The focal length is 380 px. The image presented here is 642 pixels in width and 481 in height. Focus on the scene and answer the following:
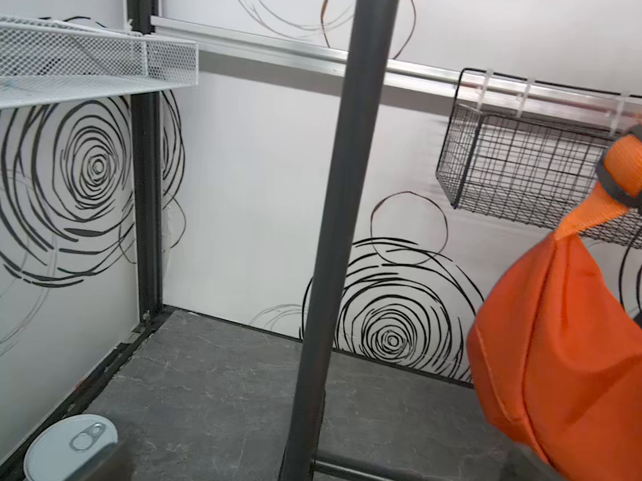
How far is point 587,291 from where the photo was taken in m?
0.209

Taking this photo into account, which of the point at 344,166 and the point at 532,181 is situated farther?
the point at 532,181

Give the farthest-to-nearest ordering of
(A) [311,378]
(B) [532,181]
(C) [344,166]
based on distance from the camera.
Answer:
(B) [532,181] > (A) [311,378] > (C) [344,166]

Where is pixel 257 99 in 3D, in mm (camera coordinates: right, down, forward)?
(-94, -195, 562)

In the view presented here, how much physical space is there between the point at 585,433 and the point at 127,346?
635 mm

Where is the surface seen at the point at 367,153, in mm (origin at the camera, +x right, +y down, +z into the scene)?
(27, -48, 225)

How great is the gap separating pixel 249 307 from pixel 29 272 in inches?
13.36

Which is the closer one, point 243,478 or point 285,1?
point 243,478

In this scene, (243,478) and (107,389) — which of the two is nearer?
(243,478)

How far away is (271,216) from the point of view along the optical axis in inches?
24.81

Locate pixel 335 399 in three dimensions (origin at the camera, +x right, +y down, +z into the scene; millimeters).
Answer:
(20, 215, 552)

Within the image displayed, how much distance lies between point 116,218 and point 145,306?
0.181m

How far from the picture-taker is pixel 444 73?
0.475 m

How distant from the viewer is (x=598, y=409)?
19.9 cm

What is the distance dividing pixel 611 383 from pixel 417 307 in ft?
1.485

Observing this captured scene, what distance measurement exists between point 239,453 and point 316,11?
1.750ft

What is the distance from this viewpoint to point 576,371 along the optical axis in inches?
7.82

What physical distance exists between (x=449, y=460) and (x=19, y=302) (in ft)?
1.799

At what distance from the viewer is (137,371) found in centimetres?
53.0

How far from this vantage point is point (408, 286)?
2.088 feet

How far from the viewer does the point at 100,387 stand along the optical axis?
51.9 cm

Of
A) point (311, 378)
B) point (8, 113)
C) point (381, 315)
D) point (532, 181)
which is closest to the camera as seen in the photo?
point (311, 378)

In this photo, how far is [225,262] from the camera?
0.671 meters
